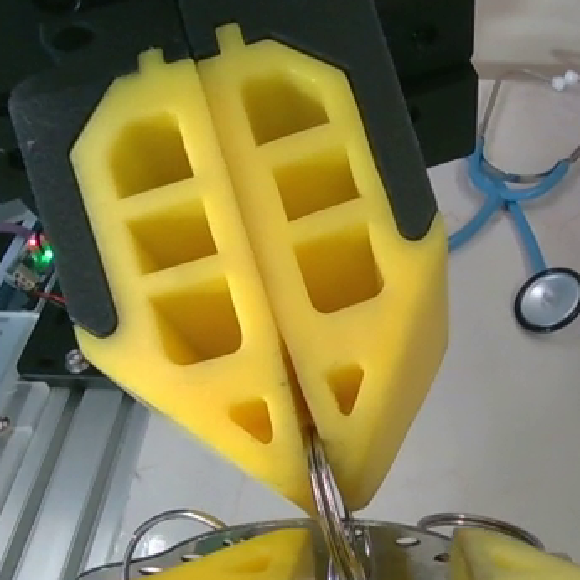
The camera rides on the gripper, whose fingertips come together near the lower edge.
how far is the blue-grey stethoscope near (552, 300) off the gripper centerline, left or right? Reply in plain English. To line the gripper up with the blue-grey stethoscope near (552, 300), it needs to move 104 millimetres right.
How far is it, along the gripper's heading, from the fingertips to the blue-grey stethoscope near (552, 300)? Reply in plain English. The blue-grey stethoscope near (552, 300) lies ahead of the gripper tips, along the gripper axis, by 296 millimetres.
